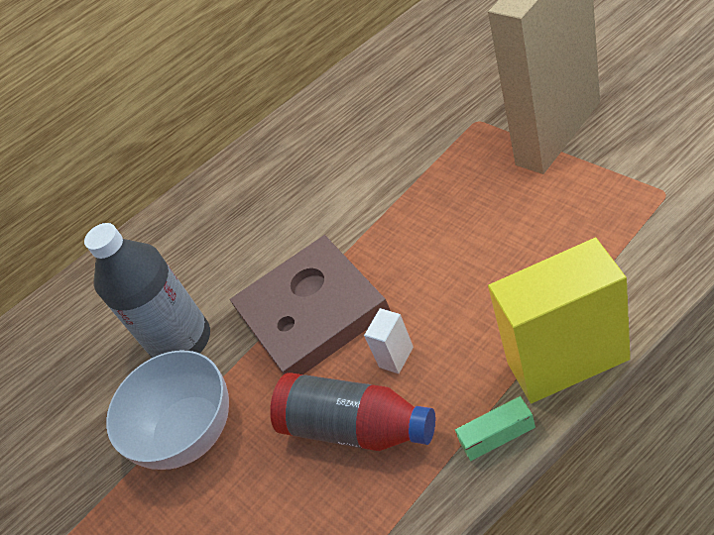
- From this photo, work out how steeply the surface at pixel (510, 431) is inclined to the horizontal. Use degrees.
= 89
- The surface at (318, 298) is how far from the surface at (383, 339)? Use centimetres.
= 11.4
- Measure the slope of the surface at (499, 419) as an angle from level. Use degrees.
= 0
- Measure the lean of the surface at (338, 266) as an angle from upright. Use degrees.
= 90
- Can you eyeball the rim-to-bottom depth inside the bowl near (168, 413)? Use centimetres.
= 4.6
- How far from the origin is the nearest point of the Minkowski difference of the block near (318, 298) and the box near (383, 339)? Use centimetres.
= 3.0
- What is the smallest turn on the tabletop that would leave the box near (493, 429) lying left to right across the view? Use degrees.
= 22
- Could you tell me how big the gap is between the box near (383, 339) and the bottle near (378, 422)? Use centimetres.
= 3.2
